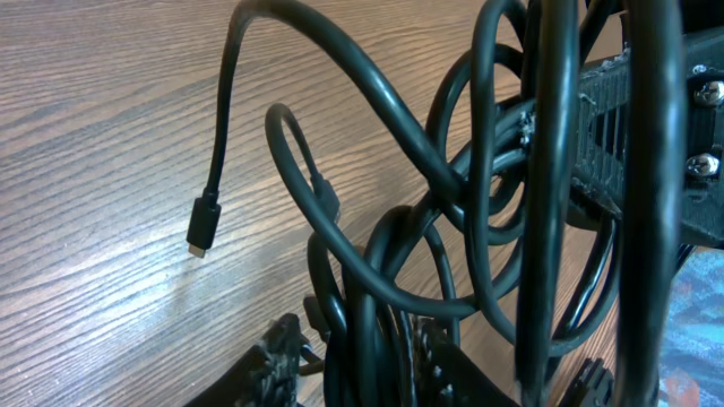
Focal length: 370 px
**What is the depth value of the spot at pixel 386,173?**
about 405 millimetres

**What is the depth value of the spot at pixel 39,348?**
about 231 millimetres

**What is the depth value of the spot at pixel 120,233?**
about 271 millimetres

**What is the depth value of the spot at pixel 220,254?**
about 299 millimetres

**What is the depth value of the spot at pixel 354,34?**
about 455 millimetres

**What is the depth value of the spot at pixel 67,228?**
about 258 millimetres

